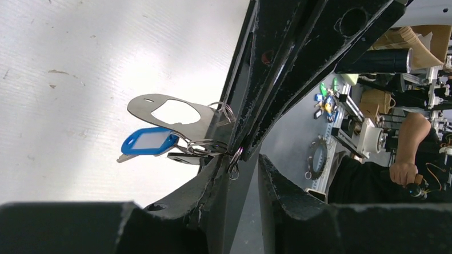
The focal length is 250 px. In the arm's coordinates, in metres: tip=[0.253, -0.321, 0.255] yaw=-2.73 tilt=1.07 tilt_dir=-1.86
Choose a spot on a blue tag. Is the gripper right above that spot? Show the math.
Blue tag: pixel (150, 141)
Going straight down, the gripper lands at: (100, 126)
Error right in the image: about -0.034 m (measured in the arm's xy plane; from this camera angle, the point appears right of the landing spot)
Error up in the image: about 0.010 m (measured in the arm's xy plane; from this camera angle, the point appears below the landing spot)
Image right, in the arm's axes = (cos(yaw), sin(yaw)) = (cos(-2.73), sin(-2.73)) = (-0.916, -0.400)
Image up, in the arm's axes = (-sin(yaw), cos(yaw)) = (0.400, -0.916)
Move = error right * image right + error up * image up = -0.034 * (-0.916, -0.400) + 0.010 * (0.400, -0.916) = (0.035, 0.004) m
New position = tip + move = (0.253, -0.321) + (0.035, 0.004) = (0.288, -0.317) m
Distance to move = sqrt(0.035^2 + 0.004^2) = 0.035 m
Lined up (within 0.02 m)? 0.035 >= 0.02, so no
